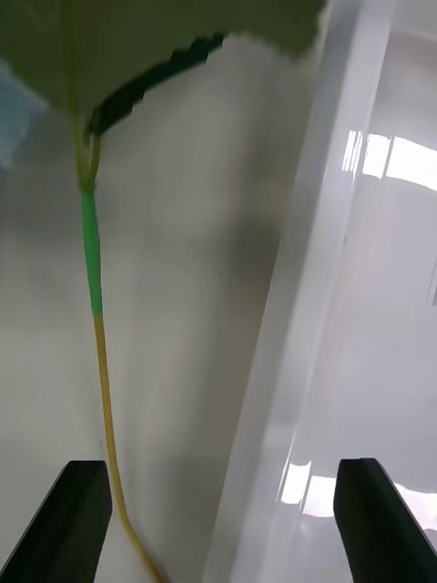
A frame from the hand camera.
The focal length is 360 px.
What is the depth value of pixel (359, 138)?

11.8 centimeters

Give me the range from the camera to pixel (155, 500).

16.3 centimeters

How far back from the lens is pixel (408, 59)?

14.5 centimeters

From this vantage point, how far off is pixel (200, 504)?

16.4 centimeters

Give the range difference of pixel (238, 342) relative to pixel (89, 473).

6.2 centimeters

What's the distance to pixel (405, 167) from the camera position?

15.1 centimeters

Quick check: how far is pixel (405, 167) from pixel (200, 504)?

17.5 centimeters

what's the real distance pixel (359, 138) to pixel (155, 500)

17.0 centimeters

